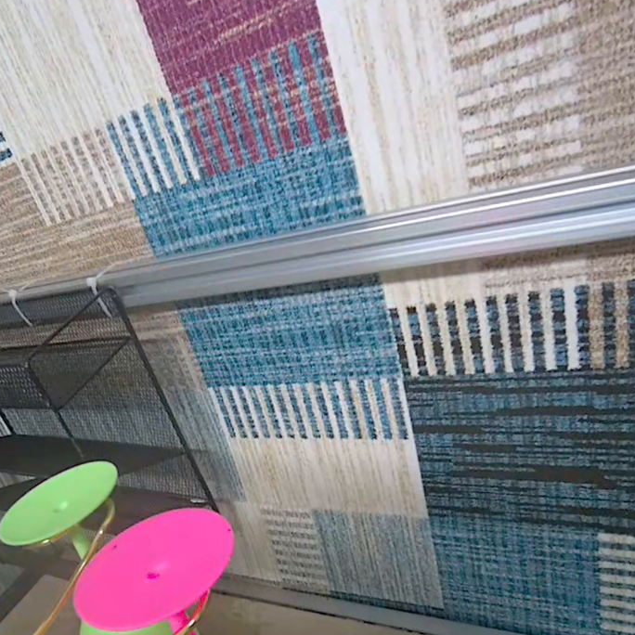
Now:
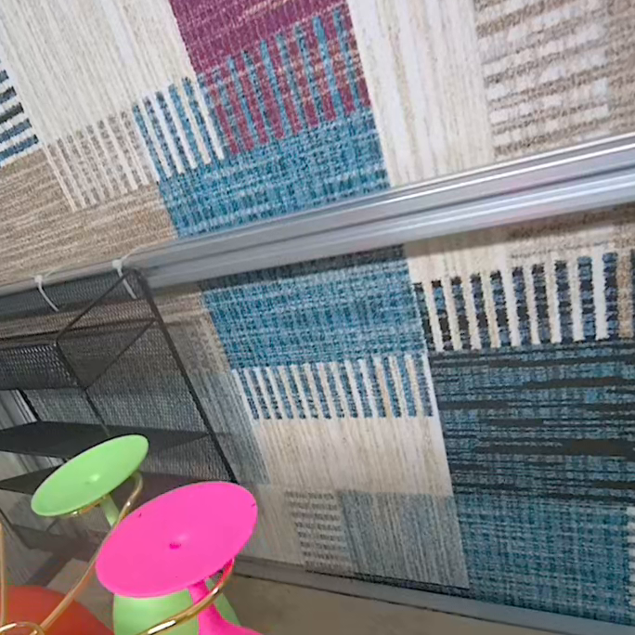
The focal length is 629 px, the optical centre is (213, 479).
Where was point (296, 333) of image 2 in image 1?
[273, 354]
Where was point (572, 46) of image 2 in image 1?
[545, 83]
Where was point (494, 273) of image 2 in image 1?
[468, 301]
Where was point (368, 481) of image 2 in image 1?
[344, 501]
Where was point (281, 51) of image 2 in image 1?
[257, 75]
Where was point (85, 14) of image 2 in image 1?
[59, 30]
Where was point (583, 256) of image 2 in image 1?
[556, 288]
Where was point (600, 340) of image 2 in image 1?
[572, 370]
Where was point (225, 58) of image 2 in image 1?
[200, 80]
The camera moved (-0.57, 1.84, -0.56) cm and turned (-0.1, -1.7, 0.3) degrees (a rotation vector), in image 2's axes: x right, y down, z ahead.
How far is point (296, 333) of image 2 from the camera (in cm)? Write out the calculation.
Match in image 1: (273, 354)
Lens distortion: small, but non-square pixels can throw off triangulation
Estimated depth ≈ 60.3 cm
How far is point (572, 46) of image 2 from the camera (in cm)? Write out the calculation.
Match in image 1: (545, 83)
Lens distortion: small, but non-square pixels can throw off triangulation
Estimated depth ≈ 36.8 cm
